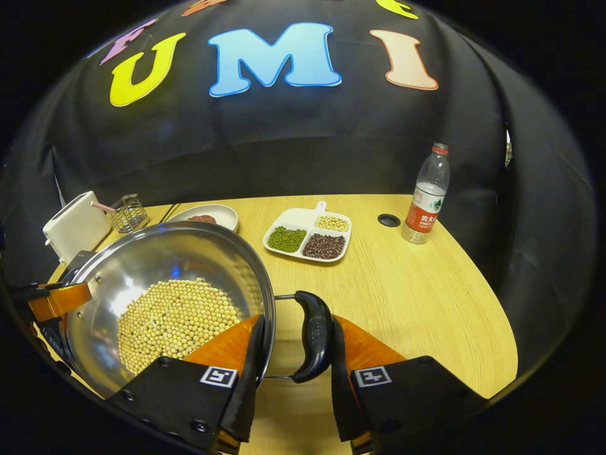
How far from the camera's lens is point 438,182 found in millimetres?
306

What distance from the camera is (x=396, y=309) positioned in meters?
0.256

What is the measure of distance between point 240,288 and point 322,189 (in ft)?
1.521

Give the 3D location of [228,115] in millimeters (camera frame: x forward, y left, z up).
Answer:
(459, 202, 354)

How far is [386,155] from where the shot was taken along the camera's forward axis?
20.99 inches

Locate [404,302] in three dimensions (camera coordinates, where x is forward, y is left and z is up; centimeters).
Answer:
(26.6, -15.7, -12.9)

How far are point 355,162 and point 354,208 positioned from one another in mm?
156

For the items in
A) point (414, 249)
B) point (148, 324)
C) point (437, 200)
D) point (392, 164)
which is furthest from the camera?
point (392, 164)

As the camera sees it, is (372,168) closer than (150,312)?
No

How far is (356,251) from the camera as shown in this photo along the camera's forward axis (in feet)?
1.243

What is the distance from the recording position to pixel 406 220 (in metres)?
0.392

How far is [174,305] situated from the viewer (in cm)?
19.8

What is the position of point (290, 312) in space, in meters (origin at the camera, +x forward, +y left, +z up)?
(0.266, 0.017, -0.137)

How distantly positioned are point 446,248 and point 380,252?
0.540 ft

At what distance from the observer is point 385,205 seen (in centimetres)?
54.0

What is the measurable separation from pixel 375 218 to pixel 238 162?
42.0cm

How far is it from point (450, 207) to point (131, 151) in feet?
3.808

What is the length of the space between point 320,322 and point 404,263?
0.947 ft

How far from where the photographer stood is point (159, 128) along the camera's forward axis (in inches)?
17.64

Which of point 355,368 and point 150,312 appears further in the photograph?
point 150,312

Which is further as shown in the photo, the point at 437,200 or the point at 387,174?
the point at 387,174

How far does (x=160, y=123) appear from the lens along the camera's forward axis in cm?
43.7

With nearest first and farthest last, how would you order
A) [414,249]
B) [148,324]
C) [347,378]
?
1. [347,378]
2. [148,324]
3. [414,249]
